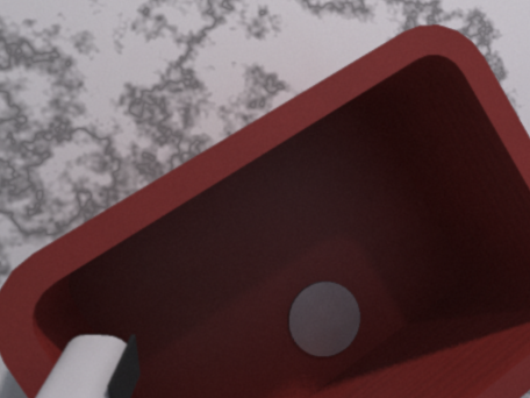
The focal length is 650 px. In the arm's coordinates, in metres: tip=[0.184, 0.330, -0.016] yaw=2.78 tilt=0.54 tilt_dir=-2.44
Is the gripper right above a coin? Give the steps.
Coin: pixel (323, 318)
Where the gripper would land: (294, 306)
Offset right in the picture ≈ 0.009 m
Offset up in the picture ≈ -0.004 m
Picture right, in the arm's axes = (cos(yaw), sin(yaw)) = (cos(2.78), sin(2.78)) = (-0.935, 0.354)
Picture up, in the arm's axes = (-sin(yaw), cos(yaw)) = (-0.354, -0.935)
Move = offset right × picture right + offset up × picture up = 0.009 × (-0.935, 0.354) + (-0.004) × (-0.354, -0.935) = (-0.007, 0.007) m
New position = tip + move = (0.184, 0.330) + (-0.007, 0.007) = (0.177, 0.337) m
Distance to move = √((-0.007)² + 0.007²) = 0.010 m
Lined up (within 0.02 m)? 0.010 < 0.02, so yes
